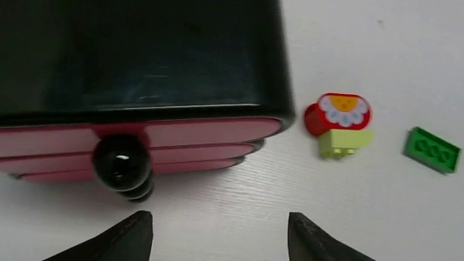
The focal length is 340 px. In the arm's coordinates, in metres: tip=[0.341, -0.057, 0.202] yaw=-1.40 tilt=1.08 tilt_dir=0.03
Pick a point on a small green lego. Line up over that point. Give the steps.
Small green lego: at (427, 149)
Spot straight below the gripper: (178, 232)
Gap right in the image ≈ 0.278 m
Gap up in the image ≈ 0.095 m
Image right, in the arm's axes = (cos(yaw), sin(yaw)) = (cos(-1.40), sin(-1.40)) = (0.170, -0.985)
Image up, in the arm's axes = (-sin(yaw), cos(yaw)) = (0.985, 0.170)
Move = gap right × image right + gap up × image up = 0.278 × (0.170, -0.985) + 0.095 × (0.985, 0.170) = (0.141, -0.258) m
Goal = tip + move = (0.341, -0.057) + (0.141, -0.258) = (0.482, -0.315) m
Length of the move = √(0.141² + (-0.258)²) = 0.294 m
Already lined up (within 0.02 m)? 0.294 ≥ 0.02, so no
